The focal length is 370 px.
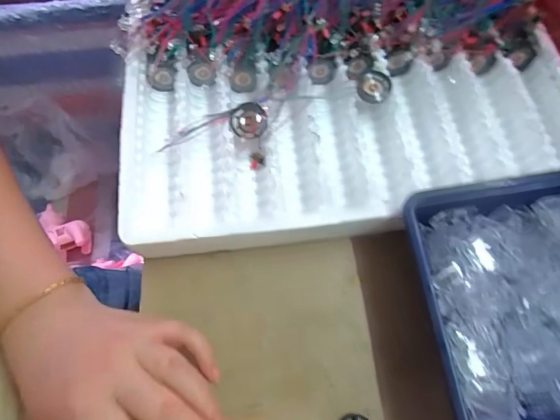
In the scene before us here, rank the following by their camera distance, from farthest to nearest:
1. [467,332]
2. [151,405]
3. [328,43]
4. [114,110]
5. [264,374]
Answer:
1. [114,110]
2. [328,43]
3. [264,374]
4. [467,332]
5. [151,405]

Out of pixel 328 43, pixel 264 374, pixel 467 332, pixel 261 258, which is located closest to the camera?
pixel 467 332

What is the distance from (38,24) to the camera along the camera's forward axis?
2.601 feet

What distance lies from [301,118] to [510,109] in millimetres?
167

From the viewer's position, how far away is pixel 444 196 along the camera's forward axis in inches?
9.05

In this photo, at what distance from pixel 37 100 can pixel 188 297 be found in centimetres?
98.7

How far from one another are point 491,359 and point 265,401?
0.453ft

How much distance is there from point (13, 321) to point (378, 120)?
0.29 m

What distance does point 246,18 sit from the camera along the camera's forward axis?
29.6 centimetres

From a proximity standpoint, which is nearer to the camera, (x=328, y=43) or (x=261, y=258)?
(x=261, y=258)

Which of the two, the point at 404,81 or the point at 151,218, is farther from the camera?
the point at 404,81

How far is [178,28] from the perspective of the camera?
0.30 meters

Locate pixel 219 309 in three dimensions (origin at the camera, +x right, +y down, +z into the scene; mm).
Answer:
(-43, 71, 262)

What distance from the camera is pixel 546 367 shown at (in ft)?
0.67

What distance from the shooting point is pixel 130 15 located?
12.50 inches

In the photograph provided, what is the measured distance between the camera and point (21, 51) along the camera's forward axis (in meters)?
0.87

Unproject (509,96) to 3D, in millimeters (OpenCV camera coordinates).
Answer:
(183, -90, 293)

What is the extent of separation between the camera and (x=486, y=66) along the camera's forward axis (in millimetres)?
309

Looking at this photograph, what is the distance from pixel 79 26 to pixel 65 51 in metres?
0.12

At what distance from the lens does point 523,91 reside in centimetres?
28.3

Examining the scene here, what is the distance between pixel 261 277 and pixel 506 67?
0.26 metres

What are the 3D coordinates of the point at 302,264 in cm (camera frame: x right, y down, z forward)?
(1.7, 4.0, 27.3)

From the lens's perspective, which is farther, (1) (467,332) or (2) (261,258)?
(2) (261,258)
